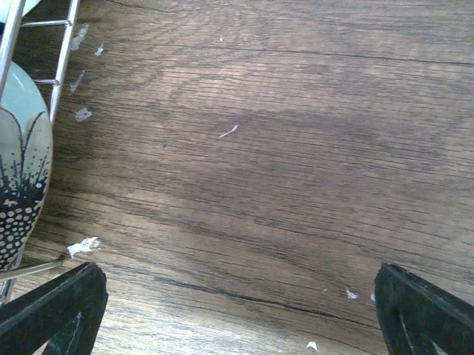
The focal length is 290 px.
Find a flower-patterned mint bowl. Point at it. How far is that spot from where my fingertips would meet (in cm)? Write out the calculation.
Where the fingertips would meet: at (240, 281), depth ≈ 9.5 cm
Flower-patterned mint bowl: at (25, 123), depth ≈ 10.8 cm
Forward = object depth - fingertip depth = 10.8 - 9.5 = 1.3 cm
Right of the fingertips ≈ -8.1 cm
Down from the fingertips ≈ -5.5 cm
Straight-line distance = √(forward² + right² + down²) = √(1.3² + (-8.1)² + (-5.5)²) = 9.9 cm
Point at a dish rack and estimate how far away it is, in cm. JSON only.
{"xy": [13, 22], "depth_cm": 9.9}
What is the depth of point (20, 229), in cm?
10.6
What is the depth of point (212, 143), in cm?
13.3
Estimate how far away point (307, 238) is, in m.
0.118
